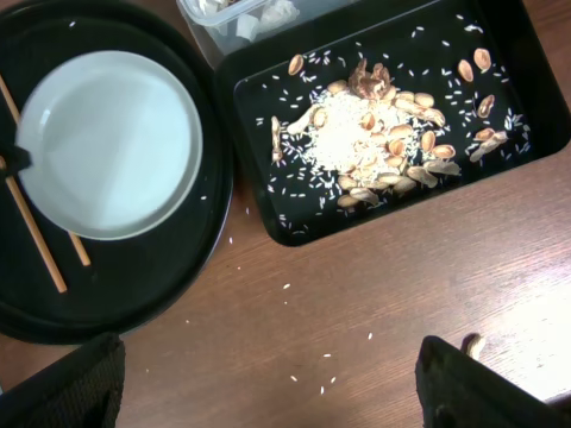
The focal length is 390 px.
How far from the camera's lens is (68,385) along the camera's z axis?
6.9 centimetres

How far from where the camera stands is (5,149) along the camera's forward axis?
0.335 m

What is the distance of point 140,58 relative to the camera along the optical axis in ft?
1.264

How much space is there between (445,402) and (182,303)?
0.341 m

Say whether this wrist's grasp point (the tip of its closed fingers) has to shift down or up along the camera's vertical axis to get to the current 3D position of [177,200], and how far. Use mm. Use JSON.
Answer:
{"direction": "up", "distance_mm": 48}

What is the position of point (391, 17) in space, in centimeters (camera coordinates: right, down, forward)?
(10.4, -19.2, 37.9)

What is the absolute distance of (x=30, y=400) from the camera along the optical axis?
0.060 m

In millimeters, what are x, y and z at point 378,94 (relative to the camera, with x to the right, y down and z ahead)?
(87, -112, 365)

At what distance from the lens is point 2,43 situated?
1.338 feet

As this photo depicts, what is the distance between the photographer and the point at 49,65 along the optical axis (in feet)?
1.333

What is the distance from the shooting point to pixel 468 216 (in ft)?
1.216

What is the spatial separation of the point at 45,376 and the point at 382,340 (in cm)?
34.6

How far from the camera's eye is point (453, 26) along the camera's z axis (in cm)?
37.6

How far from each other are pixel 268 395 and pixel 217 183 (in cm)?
21.5

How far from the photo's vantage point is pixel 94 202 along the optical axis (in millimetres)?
390

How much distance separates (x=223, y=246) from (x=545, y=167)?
1.032 feet

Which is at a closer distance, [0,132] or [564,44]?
[564,44]

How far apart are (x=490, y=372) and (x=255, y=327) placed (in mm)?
327

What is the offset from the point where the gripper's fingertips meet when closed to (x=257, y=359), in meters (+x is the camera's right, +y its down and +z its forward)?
(-0.023, 0.110, 0.286)

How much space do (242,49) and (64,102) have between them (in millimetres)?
203

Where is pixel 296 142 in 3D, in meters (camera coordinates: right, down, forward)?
(0.011, -0.071, 0.381)

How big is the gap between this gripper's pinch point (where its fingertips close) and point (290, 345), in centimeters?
30.0

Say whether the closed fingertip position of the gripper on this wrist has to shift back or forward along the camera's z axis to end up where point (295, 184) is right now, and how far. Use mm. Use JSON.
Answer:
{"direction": "forward", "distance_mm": 286}

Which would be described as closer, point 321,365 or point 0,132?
point 321,365
